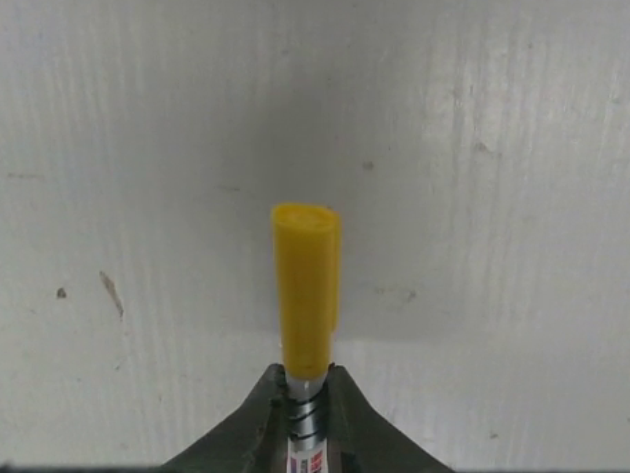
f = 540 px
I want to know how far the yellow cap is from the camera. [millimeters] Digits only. 102
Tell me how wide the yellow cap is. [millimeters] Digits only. 12
